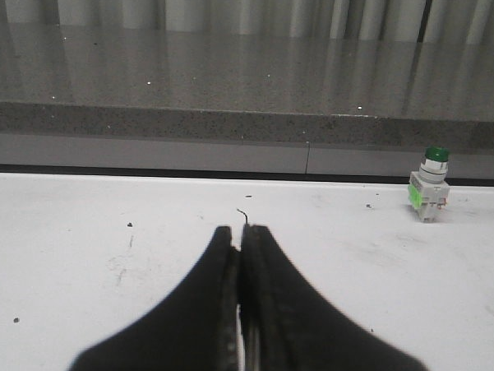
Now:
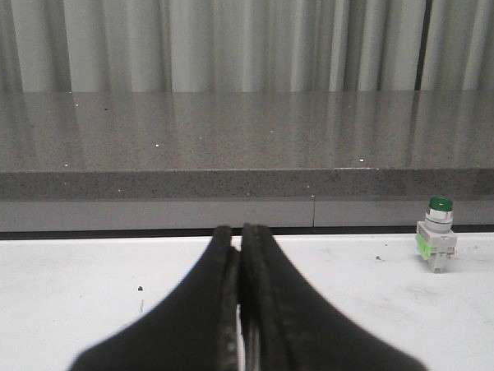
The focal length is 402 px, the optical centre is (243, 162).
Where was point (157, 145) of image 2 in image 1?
[149, 82]
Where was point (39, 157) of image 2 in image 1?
[25, 88]
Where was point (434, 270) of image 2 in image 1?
[423, 219]
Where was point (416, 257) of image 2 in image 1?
[406, 206]
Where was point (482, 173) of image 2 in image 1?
[481, 126]
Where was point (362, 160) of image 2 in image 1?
[360, 108]
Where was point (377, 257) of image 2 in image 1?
[368, 206]
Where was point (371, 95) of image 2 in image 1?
[372, 44]
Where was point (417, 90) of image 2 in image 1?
[419, 42]
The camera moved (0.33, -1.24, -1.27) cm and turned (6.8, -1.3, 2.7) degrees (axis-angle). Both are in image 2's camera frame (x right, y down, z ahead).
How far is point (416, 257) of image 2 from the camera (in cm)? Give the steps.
Same point in image 1: (406, 206)
Lens distortion: small
Corrected for the turn = (406, 206) rotated by (-6.8, 1.3, -2.7) degrees = (423, 248)
Disparity in y = 248 - 257 = -9 px, too small to triangulate
Depth ≈ 49.2 cm
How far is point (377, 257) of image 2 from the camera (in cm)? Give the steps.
Same point in image 1: (368, 206)
Lens distortion: small
Corrected for the turn = (368, 206) rotated by (-6.8, 1.3, -2.7) degrees = (384, 249)
Disparity in y = 249 - 257 = -8 px, too small to triangulate
Depth ≈ 49.2 cm
